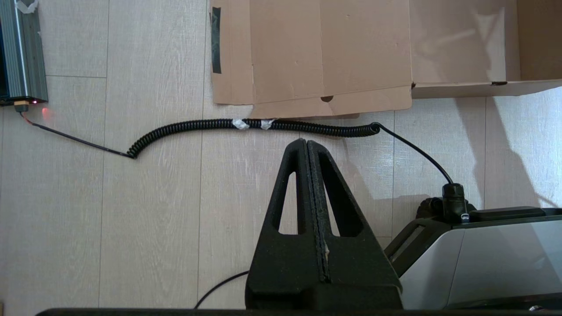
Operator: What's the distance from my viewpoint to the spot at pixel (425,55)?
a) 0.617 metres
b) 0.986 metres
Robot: a)
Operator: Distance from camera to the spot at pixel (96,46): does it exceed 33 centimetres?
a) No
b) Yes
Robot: b)
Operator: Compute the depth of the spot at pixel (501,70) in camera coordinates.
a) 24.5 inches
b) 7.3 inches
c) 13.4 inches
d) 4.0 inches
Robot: a)
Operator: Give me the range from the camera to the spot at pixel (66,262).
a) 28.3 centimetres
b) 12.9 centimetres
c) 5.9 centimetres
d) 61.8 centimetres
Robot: d)
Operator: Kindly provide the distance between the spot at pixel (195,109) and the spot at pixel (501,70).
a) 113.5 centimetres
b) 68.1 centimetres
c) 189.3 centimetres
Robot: b)
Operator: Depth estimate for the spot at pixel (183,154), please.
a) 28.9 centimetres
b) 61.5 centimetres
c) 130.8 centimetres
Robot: b)
